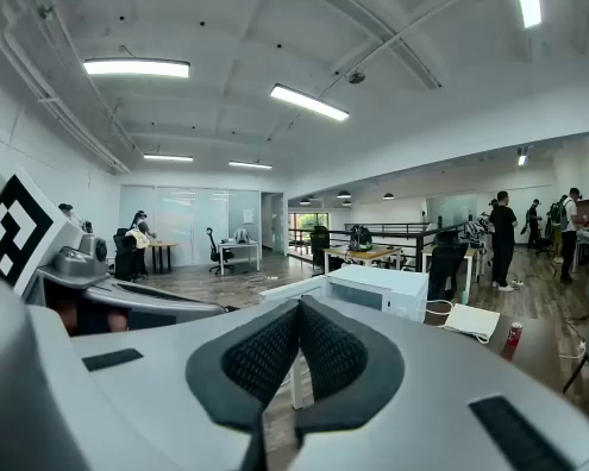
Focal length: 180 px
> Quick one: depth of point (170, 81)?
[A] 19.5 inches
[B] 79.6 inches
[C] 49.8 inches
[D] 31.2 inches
[B]
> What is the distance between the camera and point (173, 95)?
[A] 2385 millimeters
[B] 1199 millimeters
[A]
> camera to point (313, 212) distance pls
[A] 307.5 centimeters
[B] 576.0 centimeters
[B]
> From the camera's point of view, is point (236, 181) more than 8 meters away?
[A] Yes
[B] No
[B]
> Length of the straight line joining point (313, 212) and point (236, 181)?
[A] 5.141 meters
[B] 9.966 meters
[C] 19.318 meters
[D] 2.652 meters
[D]
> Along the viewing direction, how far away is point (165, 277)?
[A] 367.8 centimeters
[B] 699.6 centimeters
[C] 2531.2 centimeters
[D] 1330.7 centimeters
[A]
